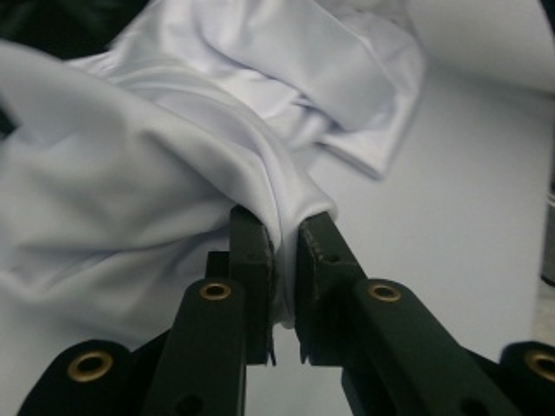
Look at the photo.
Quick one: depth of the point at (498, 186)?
0.241 meters

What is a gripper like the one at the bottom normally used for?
Grasping and holding objects

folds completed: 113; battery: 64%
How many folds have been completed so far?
113 folds

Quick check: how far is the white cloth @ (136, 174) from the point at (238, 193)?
0.035 meters

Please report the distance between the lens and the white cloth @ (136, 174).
0.108 meters

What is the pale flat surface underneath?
The white cloth

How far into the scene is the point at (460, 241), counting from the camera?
0.211 meters

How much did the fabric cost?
The photo can't show what the fabric cost.

